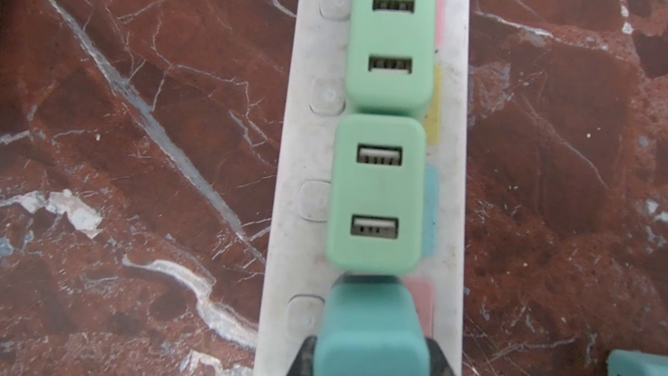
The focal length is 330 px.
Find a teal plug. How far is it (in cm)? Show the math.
Position in the image: (370, 354)
Endpoints: (313, 365), (430, 366)
Apparent size = sqrt((430 - 313)**2 + (366 - 365)**2) = 117 px
Physical size ~ 2.6 cm
Distance = focal length * physical size / apparent size = 330 * 2.6 / 117 = 7.3 cm
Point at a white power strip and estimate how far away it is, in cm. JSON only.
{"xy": [302, 275], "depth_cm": 12.2}
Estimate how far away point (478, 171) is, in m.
0.165
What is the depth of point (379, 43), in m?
0.095
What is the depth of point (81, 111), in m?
0.175
